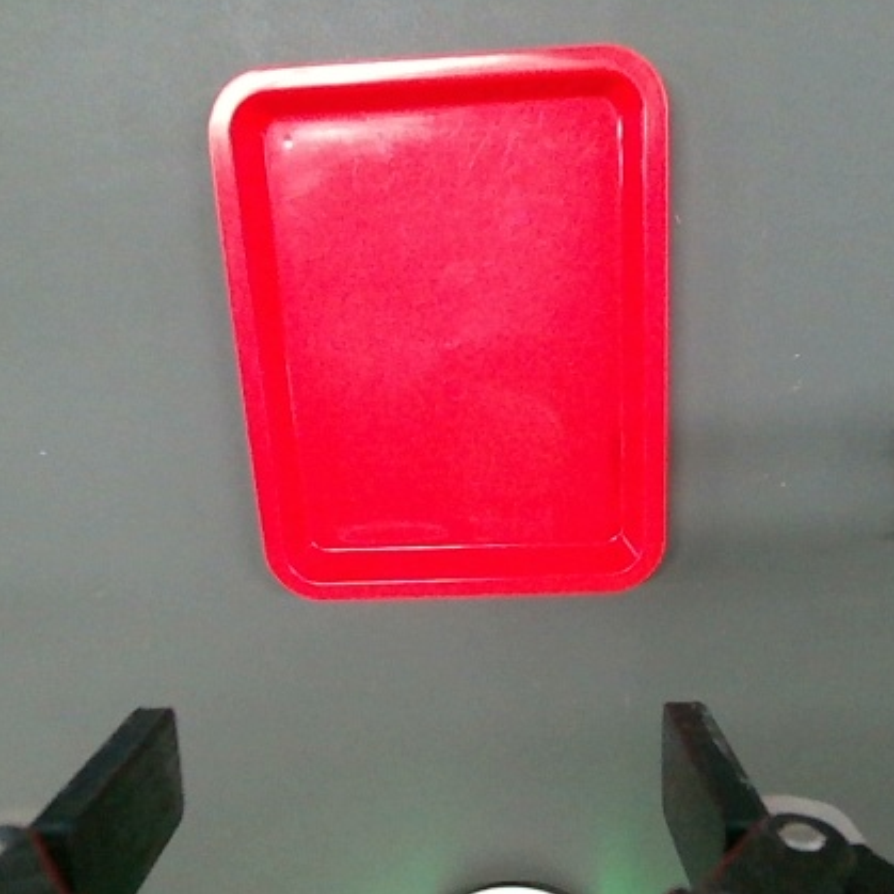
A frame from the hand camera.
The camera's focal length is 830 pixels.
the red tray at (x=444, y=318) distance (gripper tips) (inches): 15
